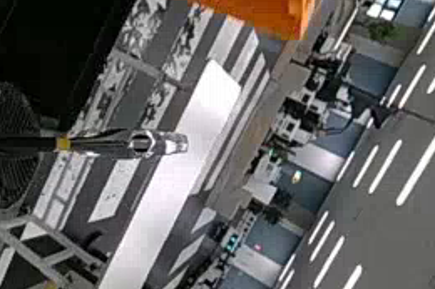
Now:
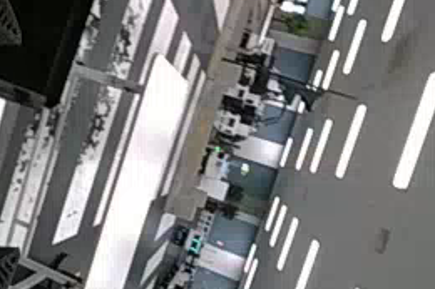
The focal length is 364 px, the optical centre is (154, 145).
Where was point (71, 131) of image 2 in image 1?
[120, 117]
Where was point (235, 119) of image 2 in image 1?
[294, 124]
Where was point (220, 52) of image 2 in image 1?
[289, 52]
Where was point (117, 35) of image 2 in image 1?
[181, 28]
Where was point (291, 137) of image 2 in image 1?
[354, 152]
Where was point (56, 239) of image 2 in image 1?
[91, 218]
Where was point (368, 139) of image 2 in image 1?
out of view
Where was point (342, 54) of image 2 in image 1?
[428, 70]
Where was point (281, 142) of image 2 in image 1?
[343, 155]
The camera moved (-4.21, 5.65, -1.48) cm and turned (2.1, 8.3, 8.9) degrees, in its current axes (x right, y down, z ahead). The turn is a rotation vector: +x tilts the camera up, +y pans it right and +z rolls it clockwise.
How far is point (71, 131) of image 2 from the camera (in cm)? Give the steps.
In image 1: (120, 117)
Lens distortion: small
With the camera's turn undone = (120, 117) rotated by (-2.1, -8.3, -8.9) degrees = (63, 140)
Shift in y = 140 - 131 = 9 px, too small to triangulate
Depth ≈ 240.0 cm
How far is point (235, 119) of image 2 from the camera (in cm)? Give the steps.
In image 1: (294, 124)
Lens distortion: small
With the camera's turn undone = (294, 124) rotated by (-2.1, -8.3, -8.9) degrees = (233, 121)
Shift in x = 233 - 235 = -2 px, too small to triangulate
Depth ≈ 927.2 cm
